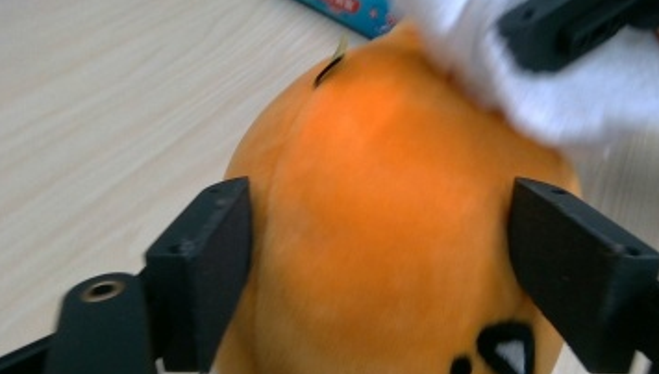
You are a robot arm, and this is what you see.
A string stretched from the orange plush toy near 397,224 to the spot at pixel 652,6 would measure 3.7 inches.
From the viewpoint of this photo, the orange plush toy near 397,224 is 3.4 inches away.
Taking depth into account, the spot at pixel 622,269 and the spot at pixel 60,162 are 10.3 inches apart.
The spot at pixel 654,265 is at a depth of 2.5 inches.
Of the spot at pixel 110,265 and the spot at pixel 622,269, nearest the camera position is the spot at pixel 622,269.
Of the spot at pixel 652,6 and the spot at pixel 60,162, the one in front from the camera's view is the spot at pixel 652,6.
